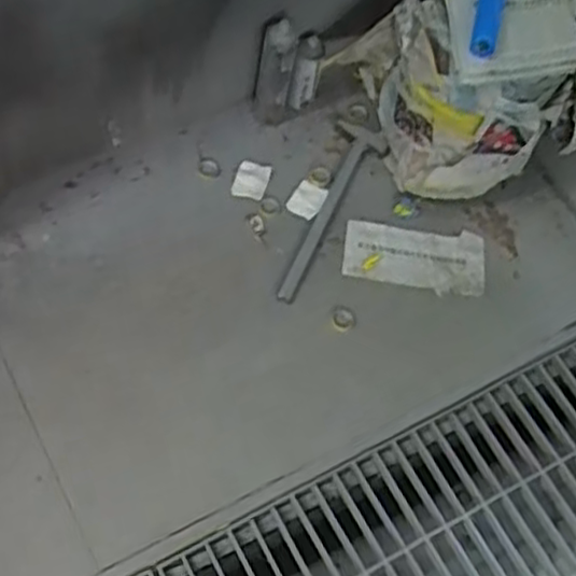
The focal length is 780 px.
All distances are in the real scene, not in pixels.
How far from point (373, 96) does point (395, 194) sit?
275mm

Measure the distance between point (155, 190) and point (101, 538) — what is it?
69.2cm

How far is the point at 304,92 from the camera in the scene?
1.75 metres

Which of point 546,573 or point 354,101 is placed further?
point 354,101

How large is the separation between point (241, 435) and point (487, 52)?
0.81 meters

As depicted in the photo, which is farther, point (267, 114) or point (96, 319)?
point (267, 114)

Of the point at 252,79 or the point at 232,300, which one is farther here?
the point at 252,79

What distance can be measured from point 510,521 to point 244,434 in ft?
2.09

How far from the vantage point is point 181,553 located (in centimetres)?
128.2

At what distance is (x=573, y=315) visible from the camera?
5.299ft

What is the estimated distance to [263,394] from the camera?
144.2 centimetres

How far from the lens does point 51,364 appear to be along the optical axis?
54.62 inches

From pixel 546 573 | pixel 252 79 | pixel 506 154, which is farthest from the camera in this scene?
pixel 252 79

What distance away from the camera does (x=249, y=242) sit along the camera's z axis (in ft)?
5.19

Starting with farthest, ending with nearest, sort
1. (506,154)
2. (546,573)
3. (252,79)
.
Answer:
(252,79) → (506,154) → (546,573)

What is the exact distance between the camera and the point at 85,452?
132.8 cm

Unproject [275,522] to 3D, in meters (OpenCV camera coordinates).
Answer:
(-0.023, 0.418, 1.367)

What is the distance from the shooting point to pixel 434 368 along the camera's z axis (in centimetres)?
148.3

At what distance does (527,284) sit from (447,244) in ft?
0.60

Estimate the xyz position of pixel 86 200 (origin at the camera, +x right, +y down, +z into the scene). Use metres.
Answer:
(-0.398, -0.172, 1.527)

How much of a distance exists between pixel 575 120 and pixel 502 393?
0.56 m

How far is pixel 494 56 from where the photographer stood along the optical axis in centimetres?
139.9

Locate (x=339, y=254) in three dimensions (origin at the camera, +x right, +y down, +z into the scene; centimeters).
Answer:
(10.4, -6.7, 159.9)
